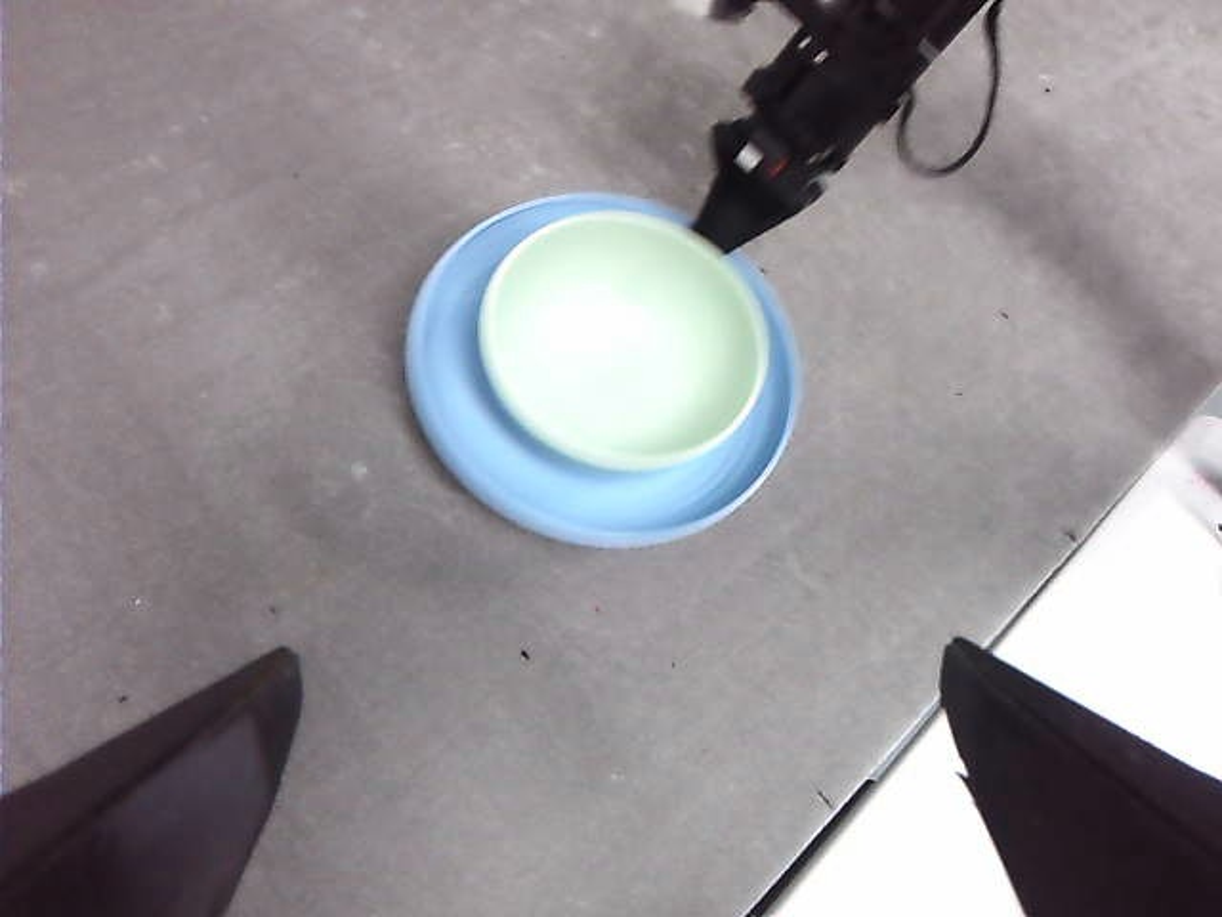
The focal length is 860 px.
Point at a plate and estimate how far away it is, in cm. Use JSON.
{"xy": [573, 501], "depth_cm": 44.0}
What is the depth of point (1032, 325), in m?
0.583
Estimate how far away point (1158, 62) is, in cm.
75.7
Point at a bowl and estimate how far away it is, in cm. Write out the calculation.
Pixel: (621, 339)
Opposite edges: (524, 241), (722, 440)
Apparent span = √((722 - 524)² + (440 - 241)²) = 281 px
Real span ≈ 14.8 cm
Distance from the camera = focal length × real span / apparent span = 860 × 14.8 / 281 = 45.3 cm
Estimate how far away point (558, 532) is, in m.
0.437
